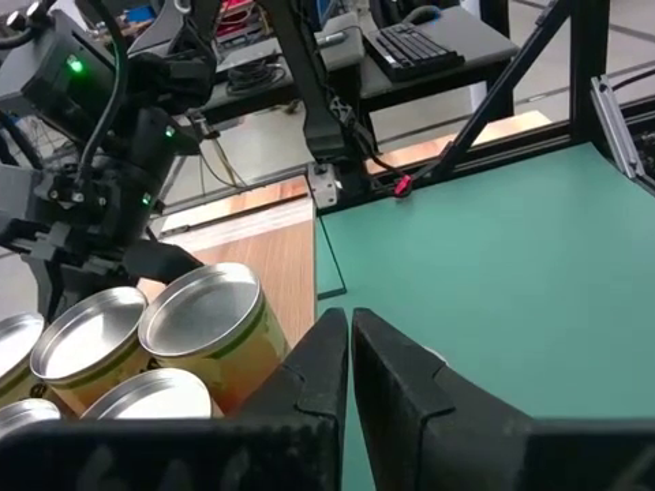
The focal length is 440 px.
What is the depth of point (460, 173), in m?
0.706
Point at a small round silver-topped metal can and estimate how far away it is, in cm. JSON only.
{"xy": [165, 393], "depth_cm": 18.5}
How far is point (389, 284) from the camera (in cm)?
56.5
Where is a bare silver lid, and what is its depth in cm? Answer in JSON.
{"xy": [197, 314], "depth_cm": 22.7}
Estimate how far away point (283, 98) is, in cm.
102.0
